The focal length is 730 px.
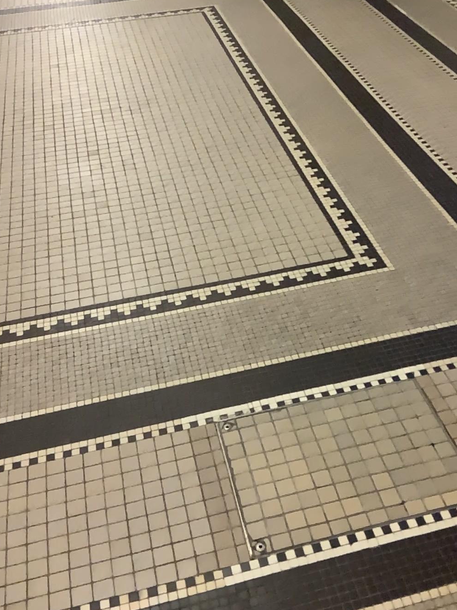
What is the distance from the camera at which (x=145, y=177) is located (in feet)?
9.57

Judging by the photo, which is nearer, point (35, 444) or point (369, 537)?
point (369, 537)

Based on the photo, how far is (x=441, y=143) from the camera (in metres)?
2.97

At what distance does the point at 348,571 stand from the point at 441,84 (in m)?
2.60

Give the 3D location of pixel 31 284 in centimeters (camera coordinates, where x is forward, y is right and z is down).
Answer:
(242, -64, -7)

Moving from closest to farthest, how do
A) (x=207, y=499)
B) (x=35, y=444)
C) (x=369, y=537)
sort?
1. (x=369, y=537)
2. (x=207, y=499)
3. (x=35, y=444)

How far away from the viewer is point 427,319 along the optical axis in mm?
2137

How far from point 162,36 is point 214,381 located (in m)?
2.82

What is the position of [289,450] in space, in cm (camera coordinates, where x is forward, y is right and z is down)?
(181, 15, 36)

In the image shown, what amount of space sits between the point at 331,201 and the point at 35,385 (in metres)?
1.25

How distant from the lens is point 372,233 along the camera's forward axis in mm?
2500

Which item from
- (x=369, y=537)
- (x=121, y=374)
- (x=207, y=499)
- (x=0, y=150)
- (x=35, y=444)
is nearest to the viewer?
(x=369, y=537)

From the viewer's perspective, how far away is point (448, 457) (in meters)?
1.75

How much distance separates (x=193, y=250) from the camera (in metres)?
2.51

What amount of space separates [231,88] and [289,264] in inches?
58.4

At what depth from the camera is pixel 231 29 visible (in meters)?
4.20

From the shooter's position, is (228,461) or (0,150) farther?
(0,150)

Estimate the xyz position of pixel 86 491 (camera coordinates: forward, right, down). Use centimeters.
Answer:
(176, -33, 44)

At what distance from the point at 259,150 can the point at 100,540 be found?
1.84m

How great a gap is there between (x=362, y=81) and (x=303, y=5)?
1272mm

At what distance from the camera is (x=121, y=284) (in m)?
2.39

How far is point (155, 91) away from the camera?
141 inches

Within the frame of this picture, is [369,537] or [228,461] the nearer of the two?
[369,537]
